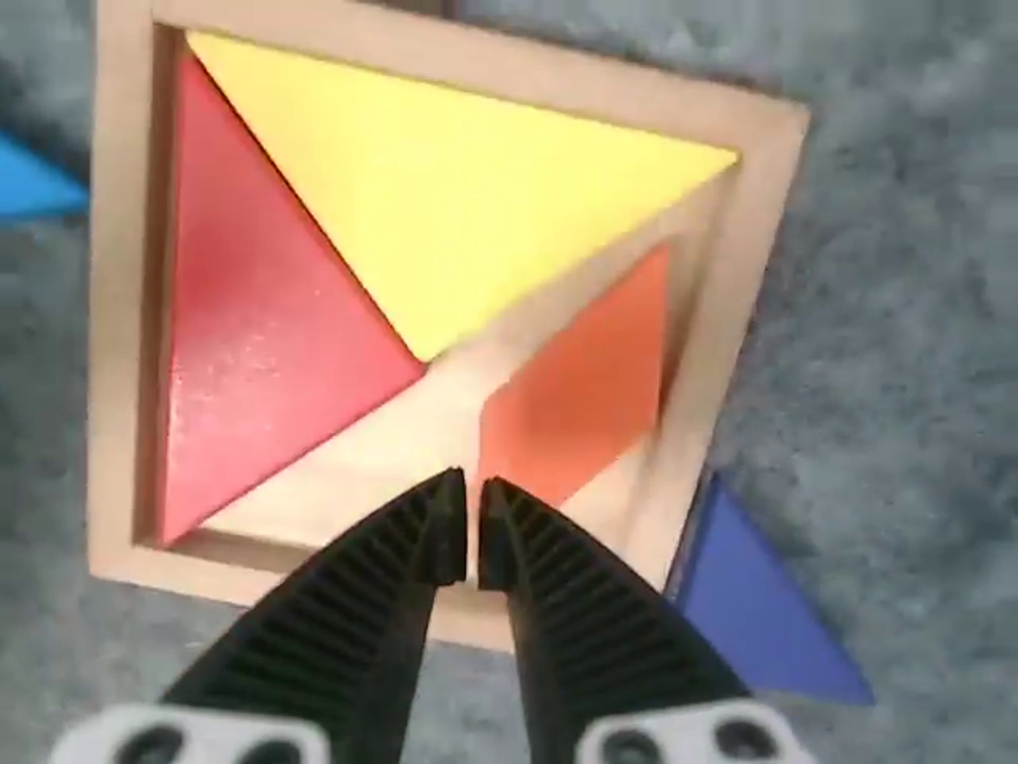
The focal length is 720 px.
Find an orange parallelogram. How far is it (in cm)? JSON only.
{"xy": [581, 384], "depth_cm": 14.4}
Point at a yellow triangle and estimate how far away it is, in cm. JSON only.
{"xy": [447, 209], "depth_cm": 13.4}
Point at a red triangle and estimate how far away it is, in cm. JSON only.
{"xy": [263, 341], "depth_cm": 14.4}
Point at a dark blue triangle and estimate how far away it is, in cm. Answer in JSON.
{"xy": [756, 611], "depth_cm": 15.4}
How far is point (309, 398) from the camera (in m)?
0.147
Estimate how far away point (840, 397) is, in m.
0.150
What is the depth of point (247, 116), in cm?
13.0
